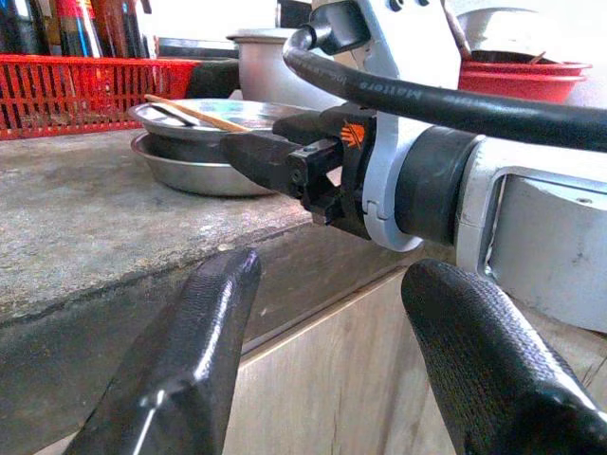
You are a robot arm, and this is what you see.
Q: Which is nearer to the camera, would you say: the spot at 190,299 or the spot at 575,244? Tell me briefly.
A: The spot at 190,299 is nearer.
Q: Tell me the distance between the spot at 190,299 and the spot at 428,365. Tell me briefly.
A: It's about 2.2 inches.
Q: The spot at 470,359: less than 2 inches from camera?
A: No
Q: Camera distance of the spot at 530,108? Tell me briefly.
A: That's 2.9 inches.
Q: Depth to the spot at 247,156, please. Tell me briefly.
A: 7.0 inches or so.
